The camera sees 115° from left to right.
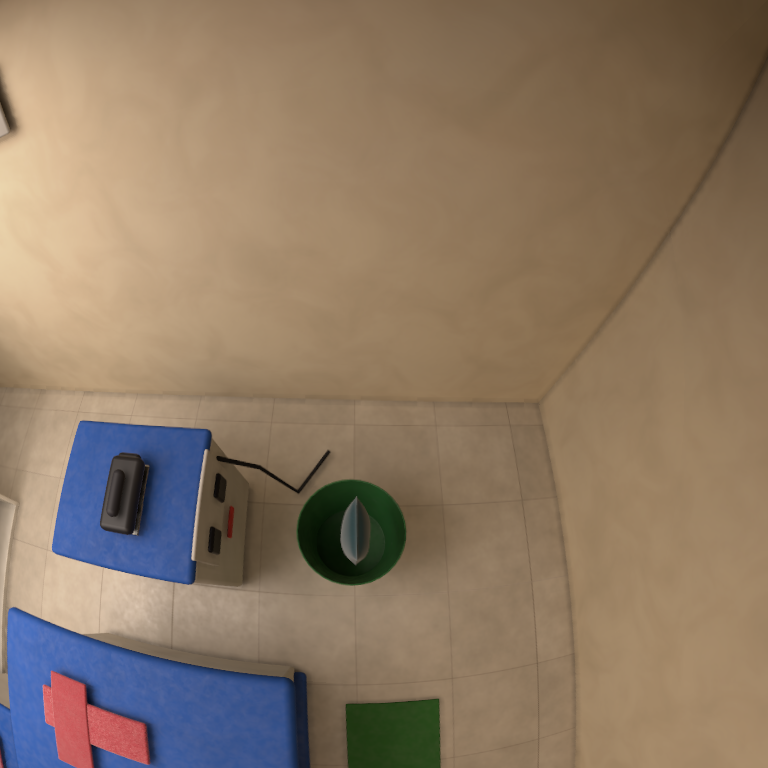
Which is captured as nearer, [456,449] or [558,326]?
[558,326]

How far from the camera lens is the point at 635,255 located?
1600 mm

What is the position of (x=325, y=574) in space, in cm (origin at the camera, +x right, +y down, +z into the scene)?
(-31.2, 101.7, 185.5)

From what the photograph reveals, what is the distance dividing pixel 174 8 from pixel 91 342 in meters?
2.16

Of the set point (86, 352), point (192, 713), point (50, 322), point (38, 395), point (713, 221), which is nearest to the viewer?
point (192, 713)

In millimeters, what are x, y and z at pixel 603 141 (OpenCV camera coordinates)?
(852, -942, 1105)

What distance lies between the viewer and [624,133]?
3.460 feet

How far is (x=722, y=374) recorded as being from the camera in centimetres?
117.9

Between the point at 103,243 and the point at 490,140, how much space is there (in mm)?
1788

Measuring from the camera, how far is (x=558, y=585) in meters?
2.23

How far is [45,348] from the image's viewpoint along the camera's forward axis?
2074 mm

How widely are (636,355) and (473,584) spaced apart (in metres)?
1.73

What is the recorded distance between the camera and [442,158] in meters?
1.25

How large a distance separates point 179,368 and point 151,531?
1323 mm

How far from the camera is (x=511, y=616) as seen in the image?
2.11m

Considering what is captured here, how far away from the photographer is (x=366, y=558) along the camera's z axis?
2253 millimetres

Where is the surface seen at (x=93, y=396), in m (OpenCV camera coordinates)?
(-2.483, 0.107, 2.615)

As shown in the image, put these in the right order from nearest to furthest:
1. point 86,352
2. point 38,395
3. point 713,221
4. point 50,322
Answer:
point 713,221 → point 50,322 → point 86,352 → point 38,395

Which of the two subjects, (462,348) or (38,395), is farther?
(38,395)

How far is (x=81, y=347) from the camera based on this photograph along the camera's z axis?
6.920ft

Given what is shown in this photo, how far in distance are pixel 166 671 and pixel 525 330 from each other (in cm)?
253.8

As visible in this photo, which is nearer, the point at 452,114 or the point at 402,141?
the point at 452,114

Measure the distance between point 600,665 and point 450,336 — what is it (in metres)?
2.32
